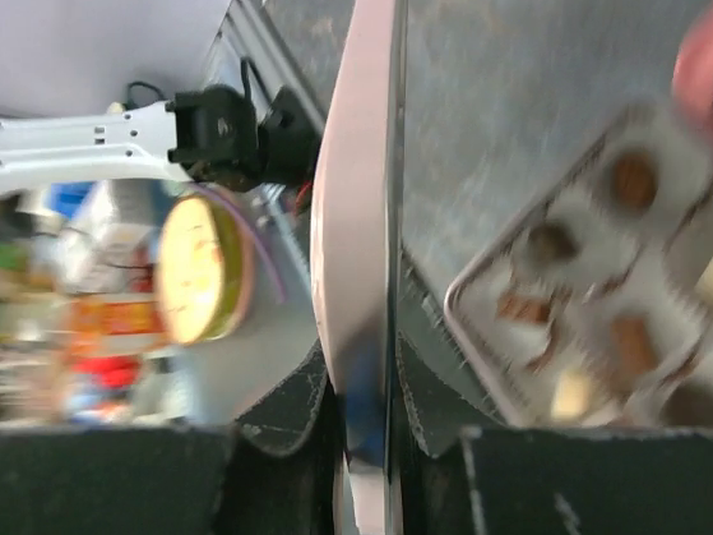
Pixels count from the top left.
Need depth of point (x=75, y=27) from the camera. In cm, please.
65.4 centimetres from the camera.
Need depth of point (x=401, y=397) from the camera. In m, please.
It's 0.090 metres away.
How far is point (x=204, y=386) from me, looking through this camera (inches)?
I'd say 28.8 inches.
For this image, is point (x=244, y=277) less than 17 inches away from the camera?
no
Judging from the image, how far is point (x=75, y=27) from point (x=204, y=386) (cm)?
It comes to 51.1 centimetres.
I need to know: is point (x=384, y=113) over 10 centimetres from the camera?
no
